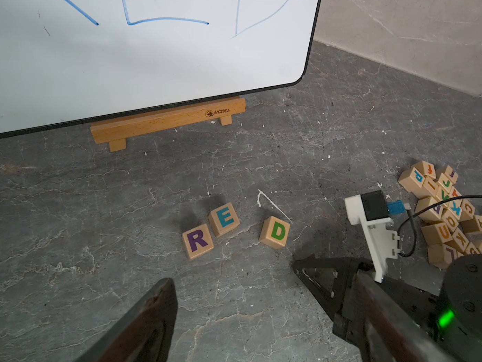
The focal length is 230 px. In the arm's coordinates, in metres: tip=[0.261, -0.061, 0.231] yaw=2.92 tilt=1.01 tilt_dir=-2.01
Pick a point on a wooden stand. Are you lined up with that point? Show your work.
Wooden stand: pixel (110, 131)
Going straight down, the gripper lands at: (204, 295)
Error right in the picture ≈ -0.128 m
Error up in the picture ≈ 0.151 m
Picture right, in the arm's axes = (cos(yaw), sin(yaw)) = (cos(2.92), sin(2.92)) = (-0.976, 0.220)
Picture up, in the arm's axes = (-sin(yaw), cos(yaw)) = (-0.220, -0.976)
Move = error right · picture right + error up · picture up = -0.128 · (-0.976, 0.220) + 0.151 · (-0.220, -0.976) = (0.092, -0.176) m
Target = tip + move = (0.261, -0.061) + (0.092, -0.176) = (0.353, -0.237) m
Length of the move = √(0.092² + (-0.176)²) = 0.199 m
Lined up (within 0.02 m)? 0.199 ≥ 0.02, so no
